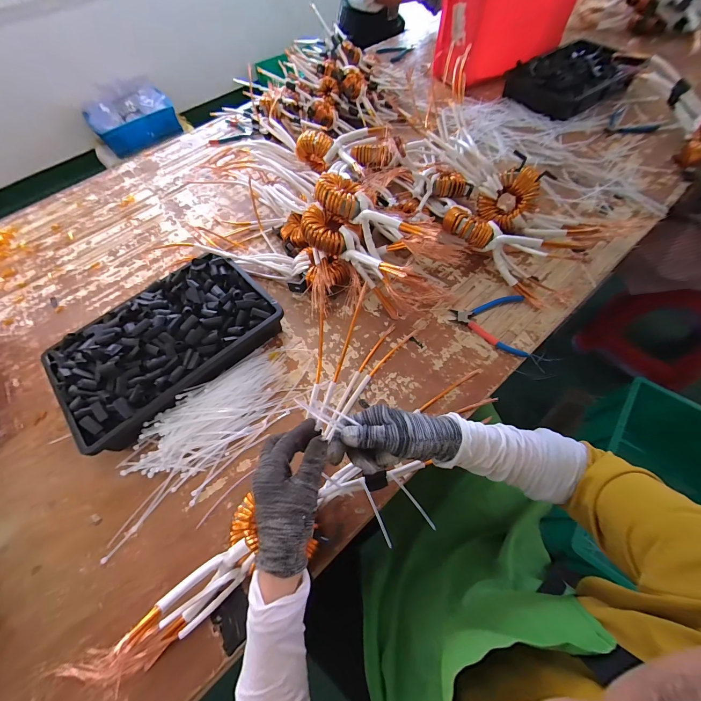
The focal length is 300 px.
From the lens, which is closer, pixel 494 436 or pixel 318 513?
pixel 494 436

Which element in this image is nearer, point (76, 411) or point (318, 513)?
point (318, 513)

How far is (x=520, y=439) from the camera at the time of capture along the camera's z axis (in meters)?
0.369

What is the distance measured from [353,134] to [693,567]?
0.824m

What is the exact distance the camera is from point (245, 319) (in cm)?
54.6

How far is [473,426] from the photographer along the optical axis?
352mm

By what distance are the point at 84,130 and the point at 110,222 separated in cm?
193.8

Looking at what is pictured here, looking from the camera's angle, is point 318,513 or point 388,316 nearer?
point 318,513

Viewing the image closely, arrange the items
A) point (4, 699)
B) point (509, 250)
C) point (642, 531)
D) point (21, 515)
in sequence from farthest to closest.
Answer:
point (509, 250), point (21, 515), point (4, 699), point (642, 531)

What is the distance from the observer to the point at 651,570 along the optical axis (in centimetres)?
26.2

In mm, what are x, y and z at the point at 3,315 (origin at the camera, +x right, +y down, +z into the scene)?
(-759, -76, 667)

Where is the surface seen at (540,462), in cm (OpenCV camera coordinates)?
(22.3, 13.2, 35.8)

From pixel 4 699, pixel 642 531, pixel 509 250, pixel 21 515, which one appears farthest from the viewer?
pixel 509 250

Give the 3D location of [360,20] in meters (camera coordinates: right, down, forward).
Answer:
(0.042, -1.316, 1.215)

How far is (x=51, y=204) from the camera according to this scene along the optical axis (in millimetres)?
852

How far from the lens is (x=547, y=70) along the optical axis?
84.2 centimetres

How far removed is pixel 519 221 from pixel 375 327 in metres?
0.377

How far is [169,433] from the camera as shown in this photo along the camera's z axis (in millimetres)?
487

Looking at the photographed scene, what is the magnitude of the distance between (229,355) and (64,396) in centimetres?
25.9

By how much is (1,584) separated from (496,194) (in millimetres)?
1028

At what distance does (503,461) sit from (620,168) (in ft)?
2.714

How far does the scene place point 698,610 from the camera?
0.701 feet

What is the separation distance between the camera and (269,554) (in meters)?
0.278
